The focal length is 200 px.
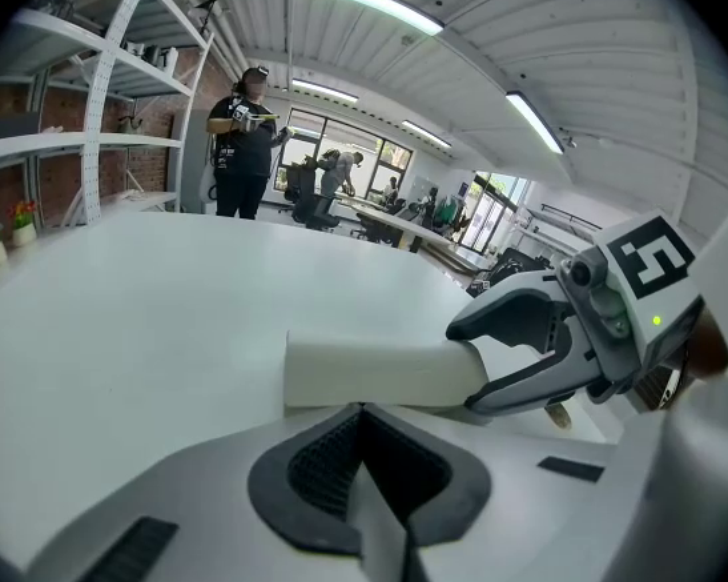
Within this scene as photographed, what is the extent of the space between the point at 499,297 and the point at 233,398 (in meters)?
0.22

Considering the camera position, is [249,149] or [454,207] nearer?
[249,149]

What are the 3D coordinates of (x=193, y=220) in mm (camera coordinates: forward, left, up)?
(321, 338, 148)

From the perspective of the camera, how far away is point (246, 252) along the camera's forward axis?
273mm

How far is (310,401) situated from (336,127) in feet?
18.41

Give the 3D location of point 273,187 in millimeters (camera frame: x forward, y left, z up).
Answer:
(4398, 2175, 2562)

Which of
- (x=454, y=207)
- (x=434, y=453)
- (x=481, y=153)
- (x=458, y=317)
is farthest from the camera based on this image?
(x=454, y=207)

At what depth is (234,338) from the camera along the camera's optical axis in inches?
5.46

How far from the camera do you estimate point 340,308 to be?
0.23 metres

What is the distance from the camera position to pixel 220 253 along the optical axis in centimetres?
24.5

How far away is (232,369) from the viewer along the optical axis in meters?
0.12

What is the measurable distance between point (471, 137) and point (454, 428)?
16.526ft

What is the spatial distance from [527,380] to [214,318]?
242 millimetres

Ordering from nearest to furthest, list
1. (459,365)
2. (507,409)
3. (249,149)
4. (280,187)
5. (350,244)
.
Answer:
(507,409) → (459,365) → (350,244) → (249,149) → (280,187)

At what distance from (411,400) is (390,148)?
5.78 m

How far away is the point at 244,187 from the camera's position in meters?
1.45

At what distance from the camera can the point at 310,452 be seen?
0.232 feet

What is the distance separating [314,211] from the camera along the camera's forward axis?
2.41 metres

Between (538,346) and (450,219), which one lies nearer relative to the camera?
(538,346)

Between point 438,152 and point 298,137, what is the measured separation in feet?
11.70

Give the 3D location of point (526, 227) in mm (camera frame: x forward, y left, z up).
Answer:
(3019, -2916, 1196)

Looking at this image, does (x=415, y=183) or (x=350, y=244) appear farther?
(x=415, y=183)

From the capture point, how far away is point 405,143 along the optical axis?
176.80 inches
